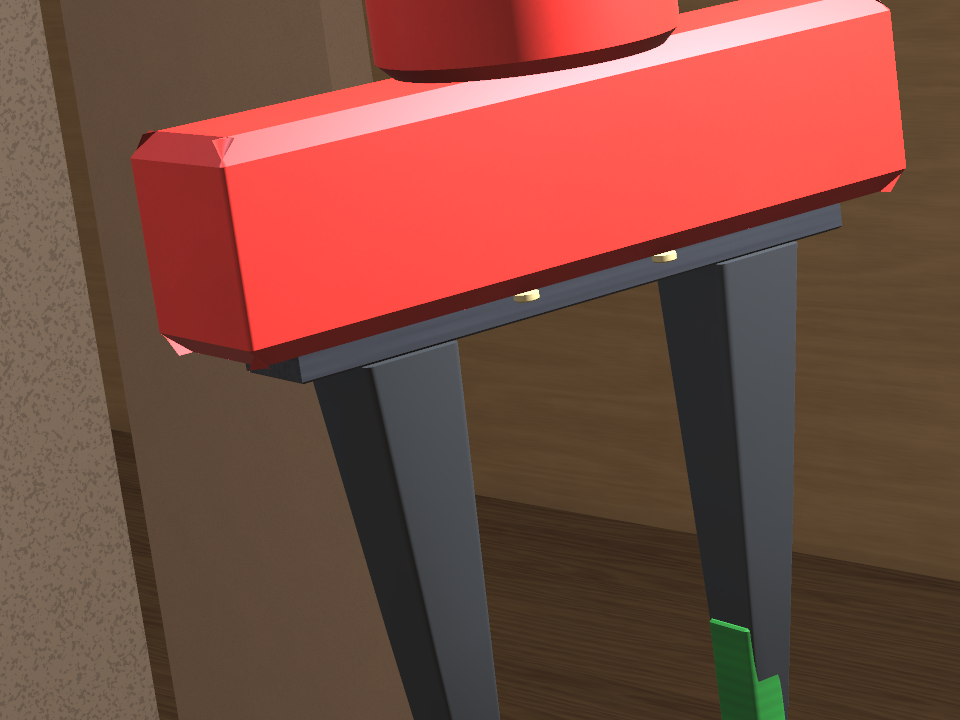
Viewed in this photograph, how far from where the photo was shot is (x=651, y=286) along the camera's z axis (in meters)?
3.805

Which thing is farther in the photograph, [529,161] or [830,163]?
[830,163]

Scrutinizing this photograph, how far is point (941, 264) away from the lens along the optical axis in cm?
340.1

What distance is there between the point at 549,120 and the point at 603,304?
3.378 m

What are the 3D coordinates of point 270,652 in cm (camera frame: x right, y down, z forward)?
(-22.5, 31.4, 294.5)

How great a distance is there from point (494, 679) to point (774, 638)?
73 mm

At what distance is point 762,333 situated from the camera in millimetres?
559

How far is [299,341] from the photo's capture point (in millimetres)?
488

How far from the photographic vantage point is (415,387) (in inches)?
20.09

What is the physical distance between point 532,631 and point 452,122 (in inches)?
120.61

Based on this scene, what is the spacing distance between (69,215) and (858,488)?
177.5 cm

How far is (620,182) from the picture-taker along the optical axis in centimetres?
52.5

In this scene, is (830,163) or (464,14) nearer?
(464,14)

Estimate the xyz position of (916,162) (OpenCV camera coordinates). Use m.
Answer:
(0.539, -0.244, 3.391)

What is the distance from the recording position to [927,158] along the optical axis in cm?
337.7

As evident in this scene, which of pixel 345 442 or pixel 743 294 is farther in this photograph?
pixel 743 294

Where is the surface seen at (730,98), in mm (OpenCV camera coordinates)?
(49, -51, 539)

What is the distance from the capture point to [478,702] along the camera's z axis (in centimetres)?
53.1

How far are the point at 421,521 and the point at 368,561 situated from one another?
0.020 metres

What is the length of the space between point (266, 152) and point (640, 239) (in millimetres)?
85

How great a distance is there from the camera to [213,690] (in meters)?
3.043
